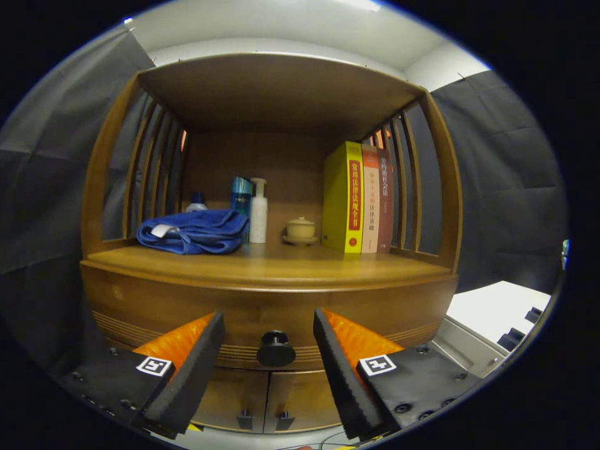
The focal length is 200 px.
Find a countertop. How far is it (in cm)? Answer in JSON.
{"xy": [266, 265], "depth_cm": 27.5}
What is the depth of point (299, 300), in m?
0.21
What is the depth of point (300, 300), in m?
0.21
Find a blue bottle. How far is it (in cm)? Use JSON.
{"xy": [241, 195], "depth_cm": 49.1}
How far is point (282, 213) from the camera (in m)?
0.57
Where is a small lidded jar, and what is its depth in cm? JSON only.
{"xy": [300, 230], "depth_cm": 49.1}
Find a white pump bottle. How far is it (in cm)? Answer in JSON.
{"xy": [258, 212], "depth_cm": 51.8}
